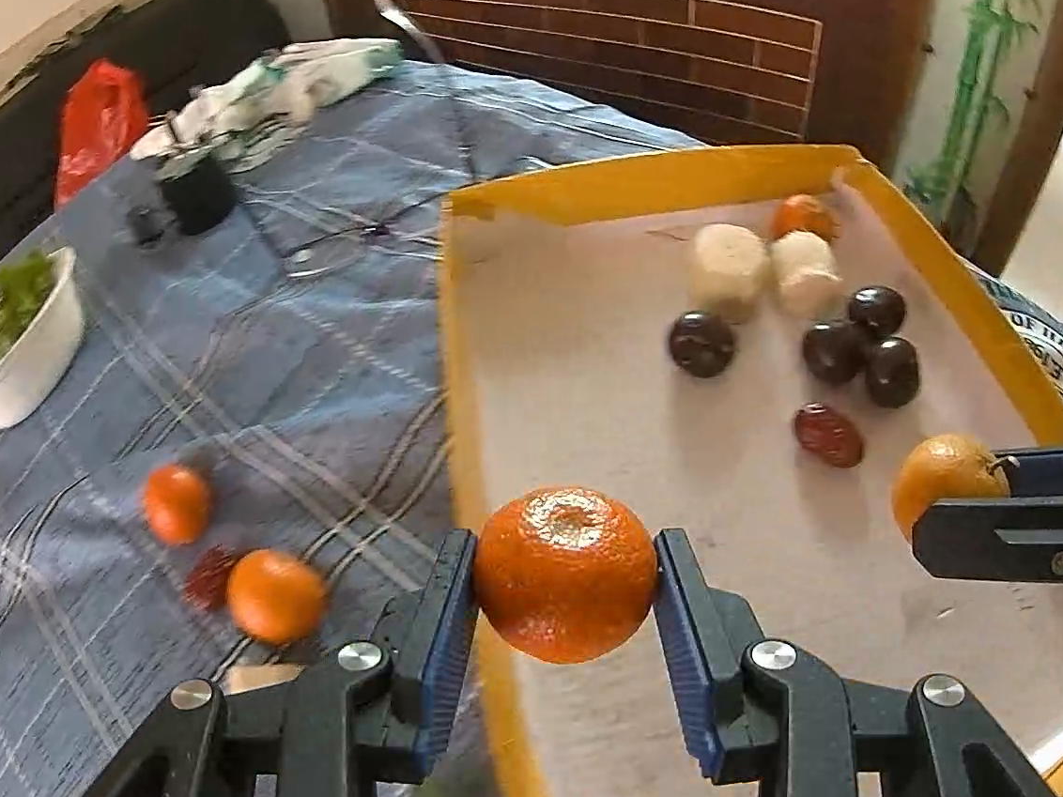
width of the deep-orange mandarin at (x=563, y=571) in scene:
3.5 cm.
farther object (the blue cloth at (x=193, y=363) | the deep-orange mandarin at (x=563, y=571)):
The blue cloth.
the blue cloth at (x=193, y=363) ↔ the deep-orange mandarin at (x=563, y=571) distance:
28.3 cm.
